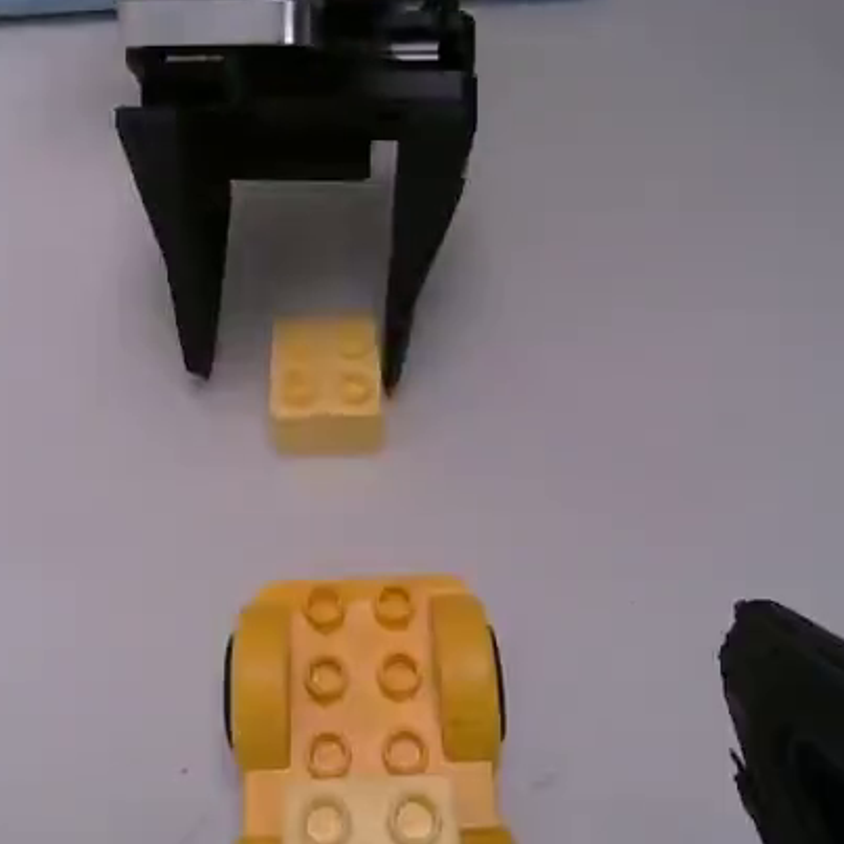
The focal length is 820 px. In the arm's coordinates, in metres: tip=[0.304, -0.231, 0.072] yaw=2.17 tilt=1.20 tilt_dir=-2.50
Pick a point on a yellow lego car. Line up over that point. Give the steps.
Yellow lego car: at (363, 681)
Spot straight below the gripper: (382, 821)
Offset right in the picture ~ -0.004 m
Offset up in the picture ~ 0.028 m
Picture right, in the arm's axes = (cos(yaw), sin(yaw)) = (cos(2.17), sin(2.17)) = (-0.564, 0.826)
Picture up, in the arm's axes = (-sin(yaw), cos(yaw)) = (-0.826, -0.564)
Move = offset right * picture right + offset up * picture up = -0.004 * (-0.564, 0.826) + 0.028 * (-0.826, -0.564) = (-0.021, -0.019) m
New position = tip + move = (0.304, -0.231) + (-0.021, -0.019) = (0.283, -0.250) m
Length of the move = sqrt((-0.021)**2 + (-0.019)**2) = 0.028 m
Lined up already (within 0.02 m)? 0.028 >= 0.02, so no
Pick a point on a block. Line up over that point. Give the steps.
Block: at (325, 396)
Spot straight below the gripper: (382, 821)
Offset right in the picture ~ -0.011 m
Offset up in the picture ~ 0.109 m
Picture right, in the arm's axes = (cos(yaw), sin(yaw)) = (cos(2.17), sin(2.17)) = (-0.564, 0.826)
Picture up, in the arm's axes = (-sin(yaw), cos(yaw)) = (-0.826, -0.564)
Move = offset right * picture right + offset up * picture up = -0.011 * (-0.564, 0.826) + 0.109 * (-0.826, -0.564) = (-0.084, -0.071) m
New position = tip + move = (0.304, -0.231) + (-0.084, -0.071) = (0.220, -0.302) m
Length of the move = sqrt((-0.084)**2 + (-0.071)**2) = 0.110 m
Lined up already (within 0.02 m)? 0.110 >= 0.02, so no
